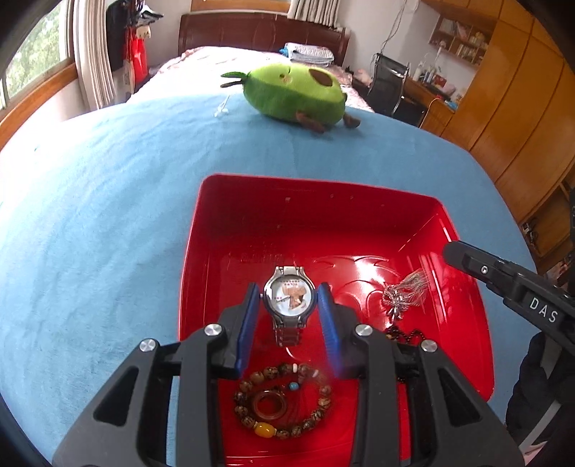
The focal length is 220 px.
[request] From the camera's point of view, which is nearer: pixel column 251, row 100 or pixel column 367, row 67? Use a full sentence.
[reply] In this photo, of pixel column 251, row 100 and pixel column 367, row 67, the one closer to the camera is pixel column 251, row 100.
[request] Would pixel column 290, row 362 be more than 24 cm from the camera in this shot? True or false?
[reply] False
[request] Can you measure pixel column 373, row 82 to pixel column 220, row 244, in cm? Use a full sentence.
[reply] Measured in 3D, the distance from pixel column 373, row 82 to pixel column 220, row 244 is 244.1 cm.
